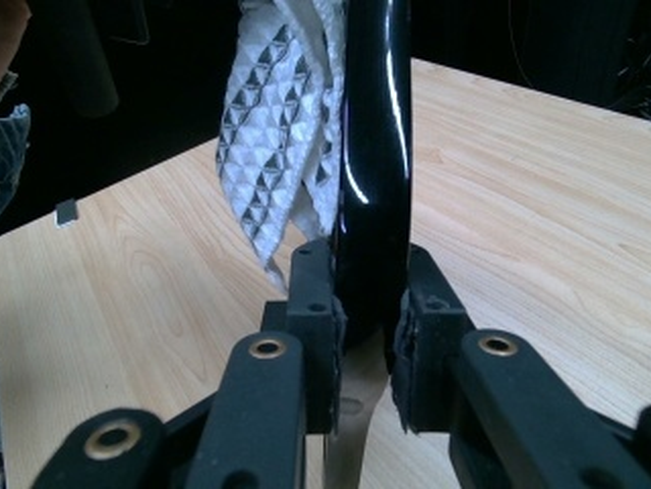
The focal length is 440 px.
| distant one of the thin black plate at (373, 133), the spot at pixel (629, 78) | The spot at pixel (629, 78) |
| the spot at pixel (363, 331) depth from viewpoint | 8.8 cm |
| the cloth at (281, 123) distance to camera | 18.6 cm |
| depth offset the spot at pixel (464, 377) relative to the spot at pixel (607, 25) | -123.2 cm |
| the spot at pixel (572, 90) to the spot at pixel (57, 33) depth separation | 124.8 cm |
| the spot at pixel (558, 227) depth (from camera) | 34.6 cm |
